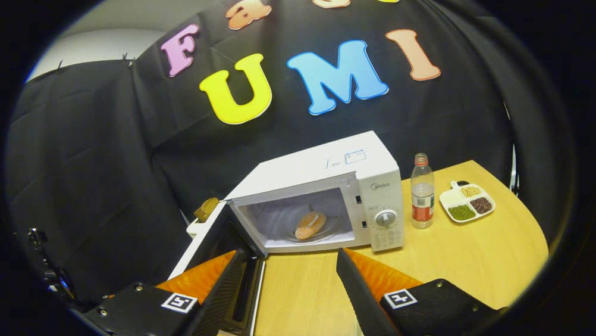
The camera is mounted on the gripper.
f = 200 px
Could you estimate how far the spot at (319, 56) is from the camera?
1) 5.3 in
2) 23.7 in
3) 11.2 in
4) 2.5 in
2) 23.7 in
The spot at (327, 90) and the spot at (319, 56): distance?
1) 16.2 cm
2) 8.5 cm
1) 16.2 cm
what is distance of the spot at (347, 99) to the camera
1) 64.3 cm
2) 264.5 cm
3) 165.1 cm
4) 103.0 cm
1) 64.3 cm
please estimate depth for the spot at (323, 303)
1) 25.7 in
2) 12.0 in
2) 12.0 in
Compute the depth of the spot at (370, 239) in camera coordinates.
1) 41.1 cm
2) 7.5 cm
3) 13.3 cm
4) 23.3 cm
1) 41.1 cm
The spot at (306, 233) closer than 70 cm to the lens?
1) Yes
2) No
1) Yes
